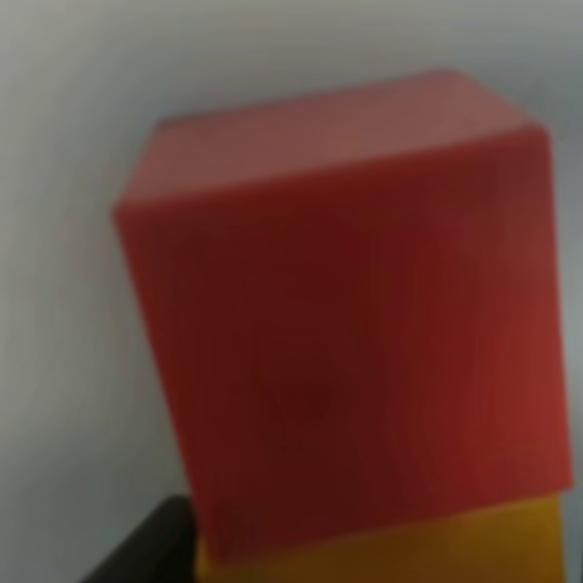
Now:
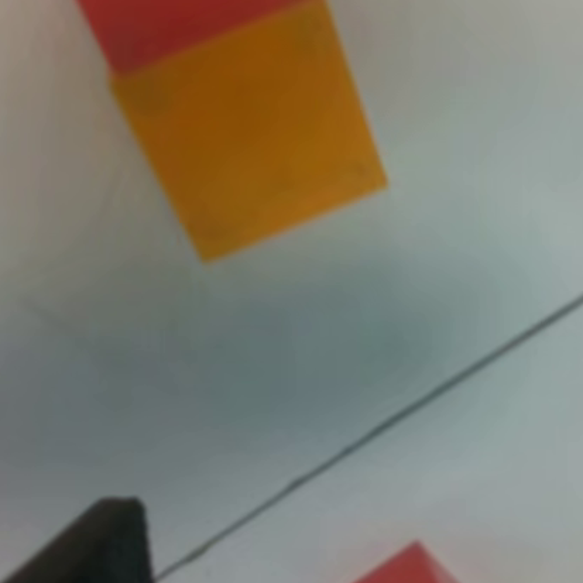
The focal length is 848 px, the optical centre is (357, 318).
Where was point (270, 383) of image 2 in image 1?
out of view
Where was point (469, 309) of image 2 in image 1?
out of view
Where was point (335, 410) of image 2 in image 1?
out of view
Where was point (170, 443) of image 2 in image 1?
out of view
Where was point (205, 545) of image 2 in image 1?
out of view
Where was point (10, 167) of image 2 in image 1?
[45, 533]
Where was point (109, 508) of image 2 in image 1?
on the gripper
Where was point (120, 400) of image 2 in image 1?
out of view
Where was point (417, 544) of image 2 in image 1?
out of view
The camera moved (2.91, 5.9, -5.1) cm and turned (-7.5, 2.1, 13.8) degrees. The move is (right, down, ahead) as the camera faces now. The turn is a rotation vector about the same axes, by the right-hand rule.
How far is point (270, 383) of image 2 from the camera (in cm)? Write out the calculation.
In image 1: out of view, so can't triangulate
Depth: about 23.2 cm
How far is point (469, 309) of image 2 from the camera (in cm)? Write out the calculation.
In image 1: out of view, so can't triangulate
Depth: about 23.9 cm
